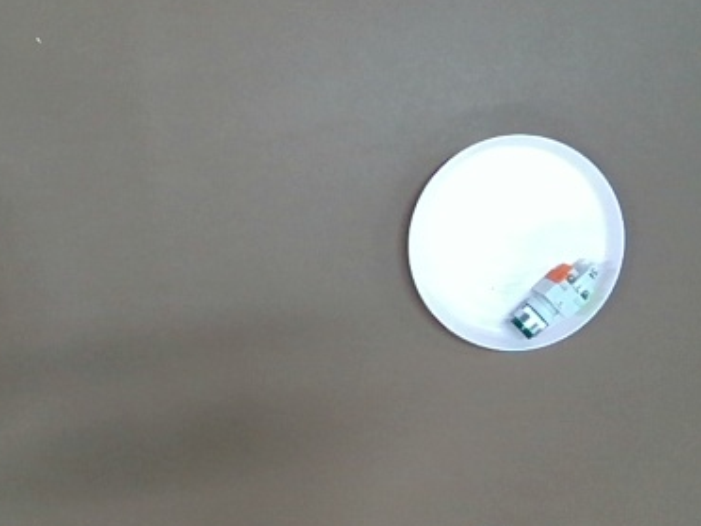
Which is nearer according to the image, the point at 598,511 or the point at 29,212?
the point at 29,212

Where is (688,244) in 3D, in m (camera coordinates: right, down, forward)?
(0.295, -0.016, 0.654)

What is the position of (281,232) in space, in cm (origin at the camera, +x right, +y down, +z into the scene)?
(-6.1, -2.6, 63.6)

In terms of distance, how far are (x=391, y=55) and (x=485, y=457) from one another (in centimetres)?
36.5

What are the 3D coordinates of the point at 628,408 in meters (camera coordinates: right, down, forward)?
(0.249, 0.131, 0.666)

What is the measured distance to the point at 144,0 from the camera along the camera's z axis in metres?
0.611

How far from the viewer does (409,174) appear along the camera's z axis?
63.7cm

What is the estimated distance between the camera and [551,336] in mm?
635

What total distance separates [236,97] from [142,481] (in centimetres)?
35.6

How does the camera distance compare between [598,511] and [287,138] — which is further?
[598,511]

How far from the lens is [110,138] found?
0.621 m

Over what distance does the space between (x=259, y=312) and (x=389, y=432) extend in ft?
0.525

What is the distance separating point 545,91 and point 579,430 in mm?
302

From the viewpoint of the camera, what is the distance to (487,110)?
635mm

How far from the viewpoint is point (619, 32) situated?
63.3 centimetres

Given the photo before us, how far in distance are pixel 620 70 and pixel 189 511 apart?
0.545 meters

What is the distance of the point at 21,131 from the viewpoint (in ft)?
2.022

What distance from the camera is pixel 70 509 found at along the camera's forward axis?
2.137 feet

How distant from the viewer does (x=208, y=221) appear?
2.073 ft

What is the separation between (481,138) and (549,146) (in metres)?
0.057

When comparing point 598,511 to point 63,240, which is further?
point 598,511
